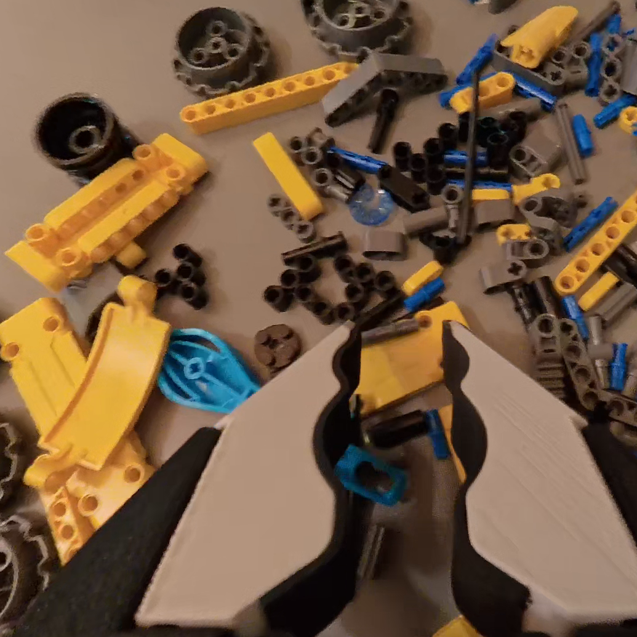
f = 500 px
| distance camera to pixel column 471, row 572 | 65 millimeters |
| depth at pixel column 608, row 8 | 189 millimeters |
| depth order pixel column 437, row 477 vs pixel column 312, row 437 - farther | pixel column 437, row 477 |
| pixel column 183, row 217 distance from viewpoint | 210 millimeters |
| pixel column 301, row 348 depth (from camera) | 179 millimeters |
| pixel column 364, row 398 range from camera | 160 millimeters |
| distance from pixel column 183, row 217 to pixel column 608, row 8 | 183 millimeters |
